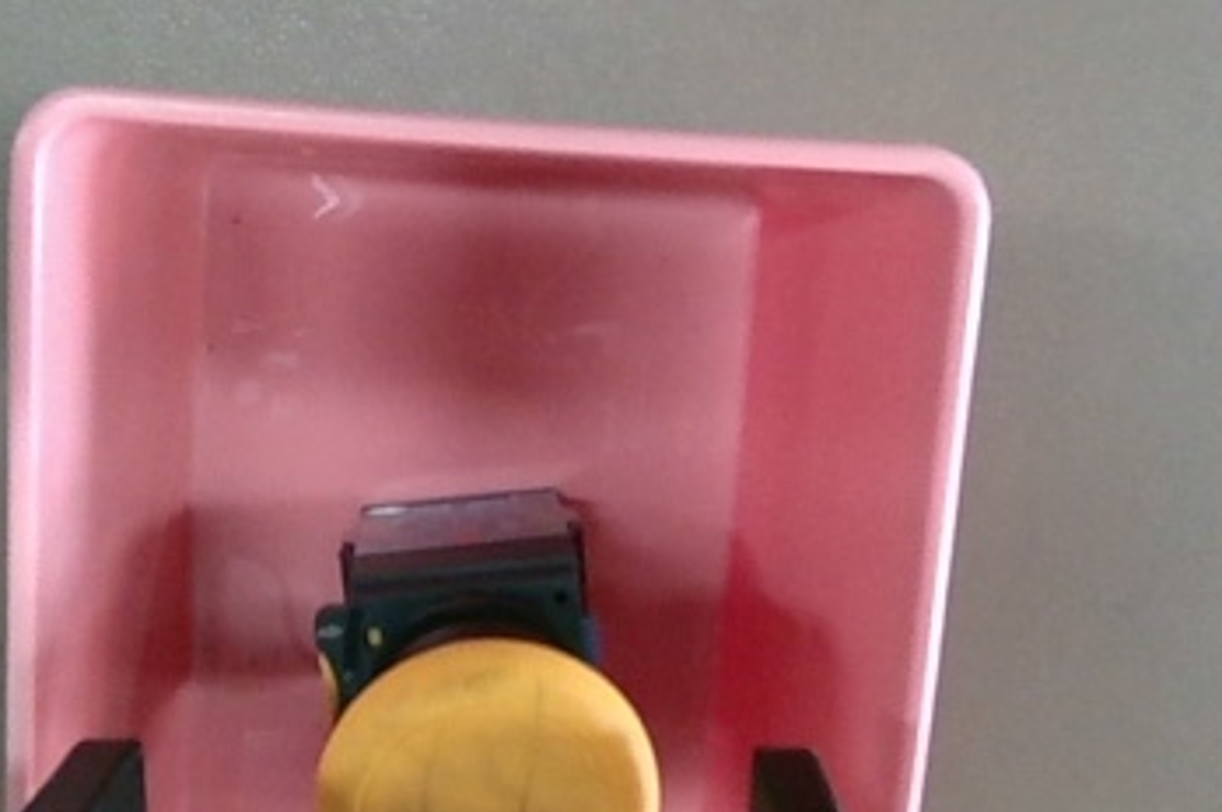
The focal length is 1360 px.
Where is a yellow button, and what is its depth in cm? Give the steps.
Location: (488, 806)
Edge pixels: (320, 803), (656, 803)
Apparent span = 656 - 320 = 336 px
Real span ≈ 3.7 cm
Distance from the camera = focal length · real span / apparent span = 1360 · 3.7 / 336 = 15.0 cm
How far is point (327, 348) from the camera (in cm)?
21.9
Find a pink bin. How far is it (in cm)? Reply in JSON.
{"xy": [285, 316], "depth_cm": 21.7}
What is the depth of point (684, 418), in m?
0.226
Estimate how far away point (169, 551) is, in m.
0.209
